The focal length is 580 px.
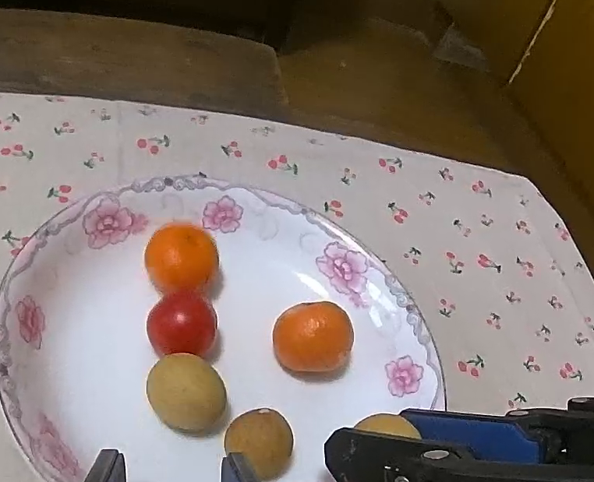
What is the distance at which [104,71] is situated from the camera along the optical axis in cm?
40.7

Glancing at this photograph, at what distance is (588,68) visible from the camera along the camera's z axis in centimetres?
92.7

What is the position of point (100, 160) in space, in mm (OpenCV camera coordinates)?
(-110, -48, 318)

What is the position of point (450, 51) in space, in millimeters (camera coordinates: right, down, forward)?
(393, -471, 1364)

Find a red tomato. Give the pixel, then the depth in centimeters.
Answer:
(182, 322), 22.4 centimeters

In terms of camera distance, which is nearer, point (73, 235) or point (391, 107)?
point (73, 235)

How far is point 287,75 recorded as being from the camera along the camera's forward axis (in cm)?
105.3

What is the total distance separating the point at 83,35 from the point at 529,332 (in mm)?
398

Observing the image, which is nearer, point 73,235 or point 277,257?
point 73,235

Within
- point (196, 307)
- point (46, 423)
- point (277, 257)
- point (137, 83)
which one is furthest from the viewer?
point (137, 83)

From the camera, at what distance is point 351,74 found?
115.7 centimetres

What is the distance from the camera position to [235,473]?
12.9 centimetres

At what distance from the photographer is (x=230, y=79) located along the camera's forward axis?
1.486 ft

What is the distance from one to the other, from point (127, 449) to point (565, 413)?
15.6cm

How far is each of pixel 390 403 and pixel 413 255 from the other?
12.5 cm

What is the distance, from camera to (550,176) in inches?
39.94

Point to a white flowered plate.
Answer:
(55, 352)

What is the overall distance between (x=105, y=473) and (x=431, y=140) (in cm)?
103.8

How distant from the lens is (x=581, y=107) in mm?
944

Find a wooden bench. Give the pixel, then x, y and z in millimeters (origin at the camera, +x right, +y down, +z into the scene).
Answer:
(102, 48), at (-147, -158, 430)
